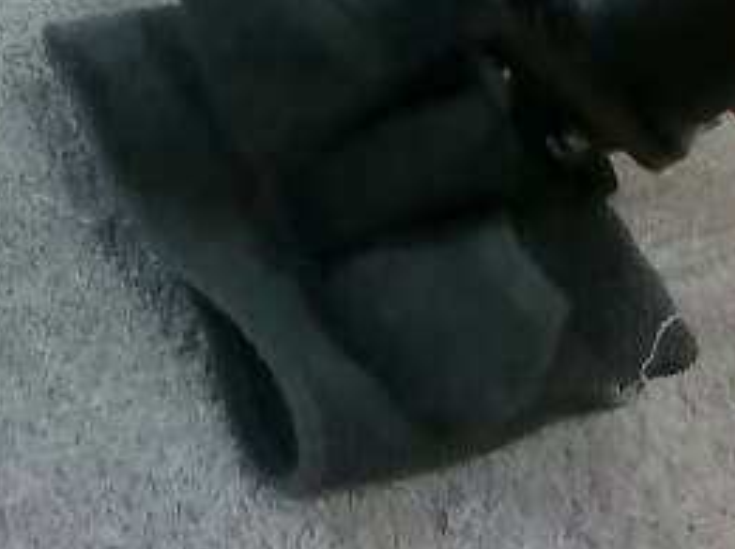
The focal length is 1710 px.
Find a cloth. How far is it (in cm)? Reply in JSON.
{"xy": [395, 350], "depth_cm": 38.3}
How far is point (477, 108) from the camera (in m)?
0.365
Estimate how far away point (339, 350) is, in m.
0.384
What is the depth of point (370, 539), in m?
0.380
